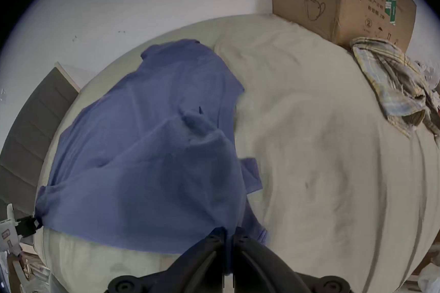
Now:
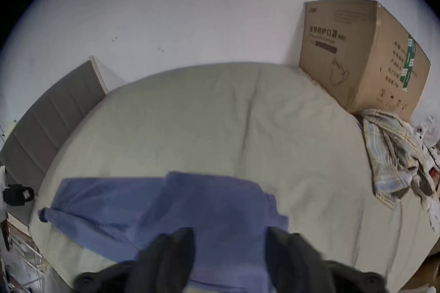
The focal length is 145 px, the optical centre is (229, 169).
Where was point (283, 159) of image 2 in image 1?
[255, 81]
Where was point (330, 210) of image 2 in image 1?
[334, 131]
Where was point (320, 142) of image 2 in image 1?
[303, 63]
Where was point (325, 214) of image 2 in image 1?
[328, 136]
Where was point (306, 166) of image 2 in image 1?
[288, 84]
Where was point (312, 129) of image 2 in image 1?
[291, 53]
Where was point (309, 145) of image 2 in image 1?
[289, 66]
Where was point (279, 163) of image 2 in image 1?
[251, 84]
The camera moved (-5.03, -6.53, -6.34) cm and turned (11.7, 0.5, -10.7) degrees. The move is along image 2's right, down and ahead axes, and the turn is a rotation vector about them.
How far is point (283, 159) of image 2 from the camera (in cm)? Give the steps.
Match in image 1: (255, 81)
Lens distortion: too large to triangulate
Depth by eye ≈ 28.4 cm
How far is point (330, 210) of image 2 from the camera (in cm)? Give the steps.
Match in image 1: (334, 131)
Lens distortion: too large to triangulate
Depth by eye ≈ 21.4 cm
